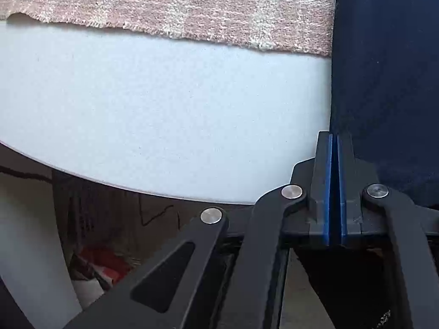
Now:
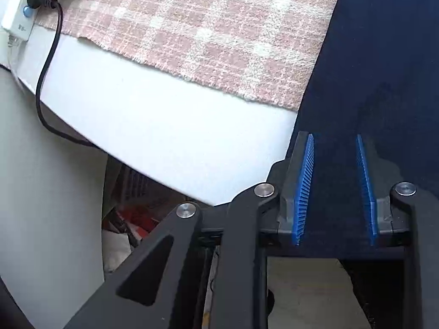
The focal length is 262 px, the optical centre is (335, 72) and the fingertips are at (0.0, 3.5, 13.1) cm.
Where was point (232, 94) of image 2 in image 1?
[241, 46]
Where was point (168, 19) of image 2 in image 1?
out of view
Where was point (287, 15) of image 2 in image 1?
out of view
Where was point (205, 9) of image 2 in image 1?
out of view
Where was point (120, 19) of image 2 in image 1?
out of view
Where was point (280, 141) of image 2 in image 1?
[315, 96]
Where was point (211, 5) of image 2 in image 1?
out of view
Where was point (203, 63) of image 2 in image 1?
[194, 14]
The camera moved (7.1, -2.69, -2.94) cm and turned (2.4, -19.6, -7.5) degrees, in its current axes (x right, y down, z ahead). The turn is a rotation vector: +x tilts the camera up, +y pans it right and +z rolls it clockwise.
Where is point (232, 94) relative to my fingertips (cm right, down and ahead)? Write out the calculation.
Same point in image 1: (241, 46)
Lens distortion: small
Without the rotation = (241, 46) rotated by (-2.4, 19.6, 7.5) degrees = (337, 53)
Disparity in x = 337 - 232 = 105 px
Pixels from centre = 337 - 335 = 2 px
Depth = (focal length * move right - pixels from centre * move ahead) / disparity = (262 * 7.1 - 2 * (-2.94)) / 105 = (1860.2 - (-5.88)) / 105 = 1866.08 / 105 = 17.8 cm
Right of the camera ~ -7.5 cm
Down from the camera ~ 1.6 cm
Offset = (right, down, depth) - fingertips = (-7.5, 1.6, 17.8) - (0.0, 3.5, 13.1) = (-7.5, -1.9, 4.7) cm
Between the fingers? no
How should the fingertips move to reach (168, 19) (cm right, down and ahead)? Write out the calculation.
Same point in image 1: out of view, so can't triangulate
Depth ~ 18.1 cm
Right of the camera ~ -13.8 cm
Down from the camera ~ -4.4 cm
Offset = (right, down, depth) - fingertips = (-13.8, -4.4, 18.1) - (0.0, 3.5, 13.1) = (-13.8, -7.9, 5.0) cm
Between the fingers? no
